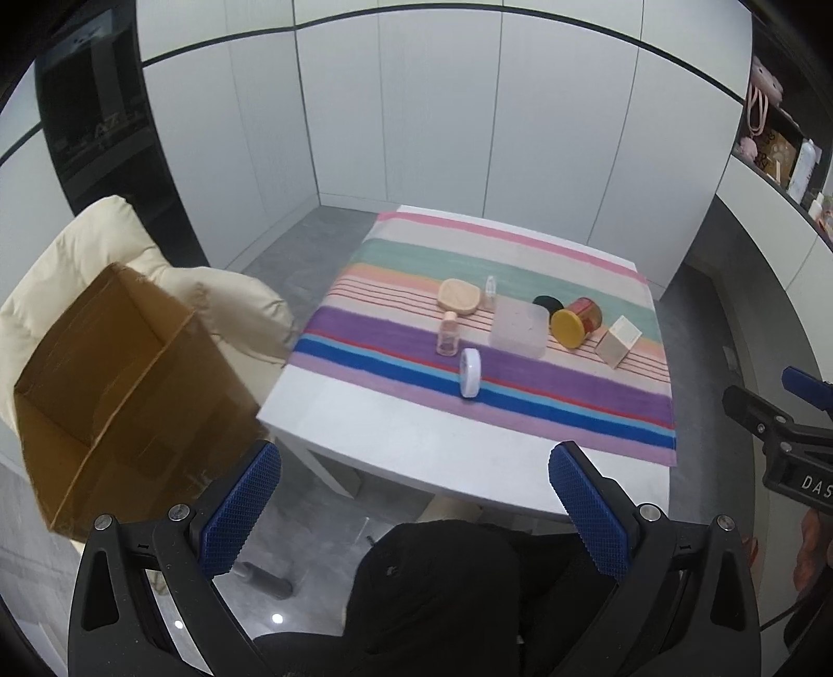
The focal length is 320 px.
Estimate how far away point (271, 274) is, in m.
1.239
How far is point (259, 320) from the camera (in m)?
0.423
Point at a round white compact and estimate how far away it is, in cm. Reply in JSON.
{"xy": [469, 358], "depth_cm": 35.0}
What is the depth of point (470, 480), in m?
0.322
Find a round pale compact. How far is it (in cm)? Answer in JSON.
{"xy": [461, 297], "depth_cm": 46.2}
